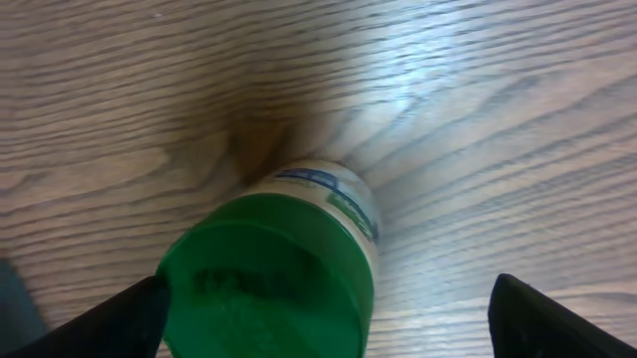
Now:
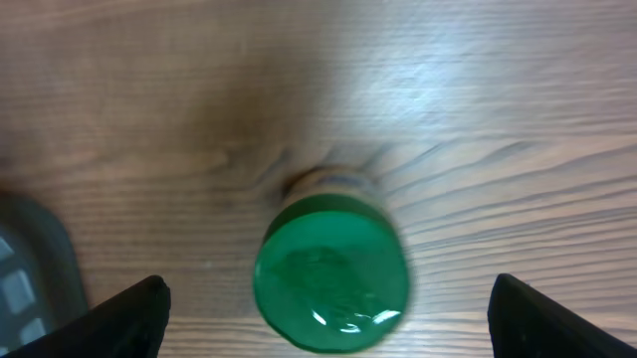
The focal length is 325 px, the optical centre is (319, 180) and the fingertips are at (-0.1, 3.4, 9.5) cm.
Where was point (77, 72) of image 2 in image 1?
out of view
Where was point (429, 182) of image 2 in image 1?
[413, 148]
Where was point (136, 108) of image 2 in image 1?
[53, 117]
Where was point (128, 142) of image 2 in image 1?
[54, 157]
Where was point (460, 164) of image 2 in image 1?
[451, 119]
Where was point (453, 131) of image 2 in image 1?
[437, 79]
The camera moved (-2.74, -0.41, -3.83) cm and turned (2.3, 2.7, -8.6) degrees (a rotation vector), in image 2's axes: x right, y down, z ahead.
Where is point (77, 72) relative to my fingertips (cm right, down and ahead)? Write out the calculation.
Match in image 1: out of view, so can't triangulate
Depth by eye ≈ 19.9 cm
Right of the camera ≈ -15.1 cm
Down from the camera ≈ -6.7 cm
From the fingertips = (right, down, depth) − fingertips = (-15.1, -6.7, 19.9) − (-0.1, 3.4, 9.5) = (-15.0, -10.1, 10.4) cm
Would closing now pinch that exact spot? no
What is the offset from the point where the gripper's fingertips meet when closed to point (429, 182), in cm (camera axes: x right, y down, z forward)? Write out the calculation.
Match in image 1: (413, 148)
Lens distortion: small
With the camera's turn undone = (413, 148) rotated by (-2.3, -2.7, 8.6) degrees = (399, 174)
Parallax in x = 399 − 429 = -30 px
Pixels from centre = 399 − 319 = 80 px
Depth = (focal length × move right − pixels from centre × move ahead) / parallax = (325 × (-2.74) − 80 × (-3.83)) / (-30) = (-890.5 − (-306.4)) / (-30) = -584.1 / (-30) = 19.5 cm
Right of the camera = (x − centre x) × depth / focal length = (429 − 319) × 19.5 / 325 = 6.6 cm
Down from the camera = (y − centre y) × depth / focal length = (182 − 180) × 19.5 / 325 = 0.1 cm
From the fingertips = (right, down, depth) − fingertips = (6.6, 0.1, 19.5) − (-0.1, 3.4, 9.5) = (6.7, -3.3, 10.0) cm
Would closing now pinch that exact spot? no
